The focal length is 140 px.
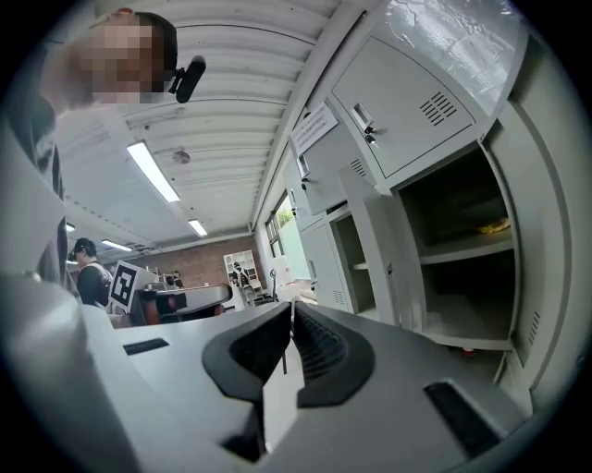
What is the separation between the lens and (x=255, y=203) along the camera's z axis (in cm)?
360.2

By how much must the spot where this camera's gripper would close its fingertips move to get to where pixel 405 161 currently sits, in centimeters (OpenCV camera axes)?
(27.9, -22.9, 16.6)

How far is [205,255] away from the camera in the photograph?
4299mm

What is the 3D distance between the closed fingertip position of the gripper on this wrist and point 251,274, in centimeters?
491.3

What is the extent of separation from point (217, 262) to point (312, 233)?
4679 millimetres

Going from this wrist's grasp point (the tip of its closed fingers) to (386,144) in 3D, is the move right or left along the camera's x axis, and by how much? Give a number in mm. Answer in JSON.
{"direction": "right", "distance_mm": 252}

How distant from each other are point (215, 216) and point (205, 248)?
1.510 metres

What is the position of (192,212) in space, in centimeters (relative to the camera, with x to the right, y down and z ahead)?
(-254.0, -48.7, 296.7)

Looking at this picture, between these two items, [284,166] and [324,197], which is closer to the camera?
[324,197]

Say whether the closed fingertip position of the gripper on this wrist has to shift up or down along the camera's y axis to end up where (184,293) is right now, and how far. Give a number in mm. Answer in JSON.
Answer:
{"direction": "down", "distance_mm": 24}

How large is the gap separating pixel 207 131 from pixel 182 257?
14.759 feet

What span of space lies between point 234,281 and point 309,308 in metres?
4.741

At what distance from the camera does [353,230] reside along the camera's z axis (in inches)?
24.74

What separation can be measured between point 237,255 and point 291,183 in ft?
14.321

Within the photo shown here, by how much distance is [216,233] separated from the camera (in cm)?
437.9

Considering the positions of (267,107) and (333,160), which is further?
(267,107)

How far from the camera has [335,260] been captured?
1.965ft

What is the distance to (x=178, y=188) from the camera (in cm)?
203.2

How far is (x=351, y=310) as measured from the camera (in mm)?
539

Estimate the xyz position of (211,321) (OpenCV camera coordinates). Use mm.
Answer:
(-51, 54, 67)

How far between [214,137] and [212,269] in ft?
13.760

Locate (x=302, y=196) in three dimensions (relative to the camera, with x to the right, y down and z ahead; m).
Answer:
(0.038, -0.197, 0.759)

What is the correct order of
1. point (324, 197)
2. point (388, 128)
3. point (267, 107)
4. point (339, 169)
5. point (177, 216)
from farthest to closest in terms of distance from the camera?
point (177, 216) > point (267, 107) > point (324, 197) > point (339, 169) > point (388, 128)

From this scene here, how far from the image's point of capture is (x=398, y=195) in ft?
1.074

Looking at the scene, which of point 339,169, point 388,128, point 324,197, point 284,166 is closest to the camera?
point 388,128

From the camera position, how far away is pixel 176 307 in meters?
0.128

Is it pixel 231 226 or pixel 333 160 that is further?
pixel 231 226
